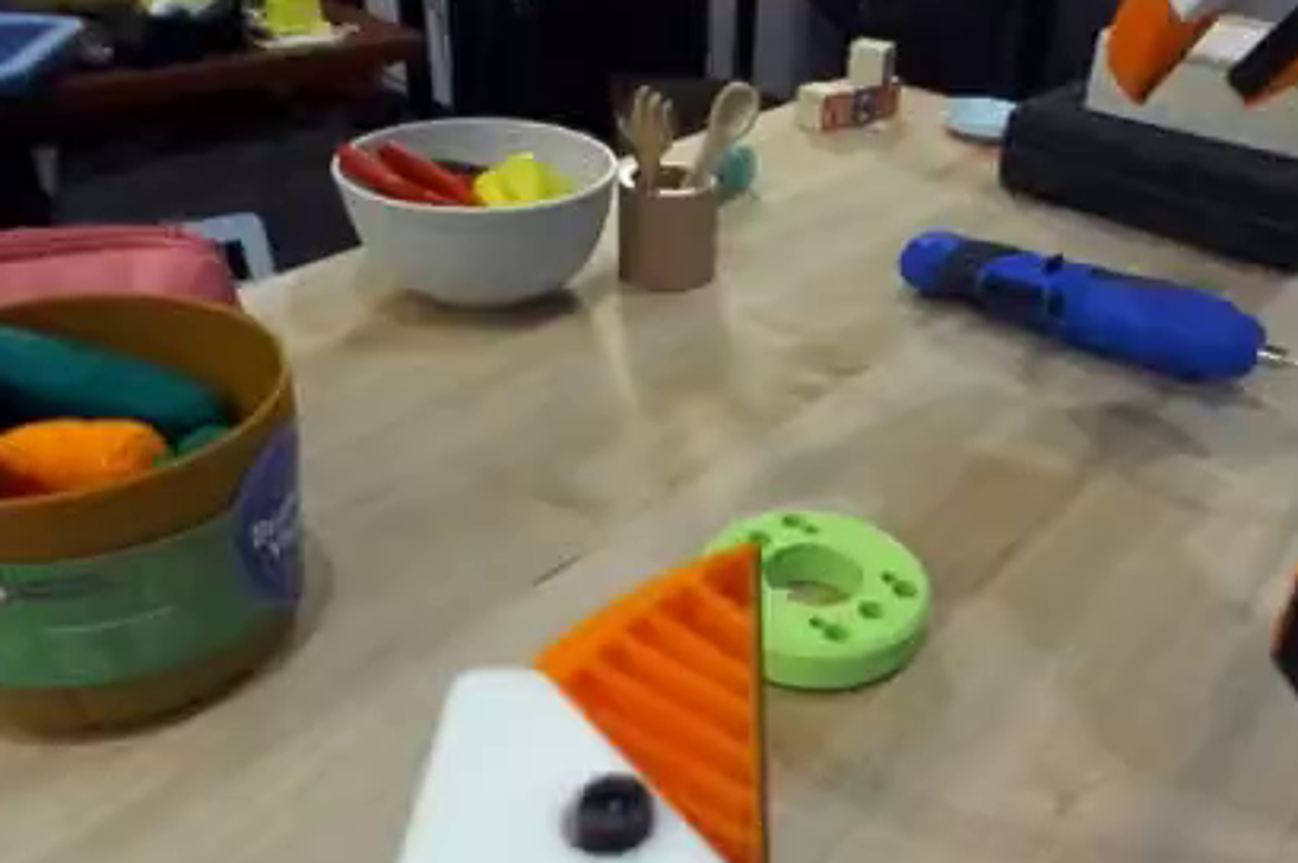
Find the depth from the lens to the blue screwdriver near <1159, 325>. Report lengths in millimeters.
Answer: ~606 millimeters
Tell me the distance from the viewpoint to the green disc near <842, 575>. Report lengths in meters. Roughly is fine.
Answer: ~0.45 meters
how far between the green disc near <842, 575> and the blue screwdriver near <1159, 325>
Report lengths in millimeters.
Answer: ~268 millimeters
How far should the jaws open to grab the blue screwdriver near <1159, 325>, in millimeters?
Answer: ~42 millimeters
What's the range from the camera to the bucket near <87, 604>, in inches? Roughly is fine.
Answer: ~13 inches
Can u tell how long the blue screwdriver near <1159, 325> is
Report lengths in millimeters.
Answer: ~227 millimeters
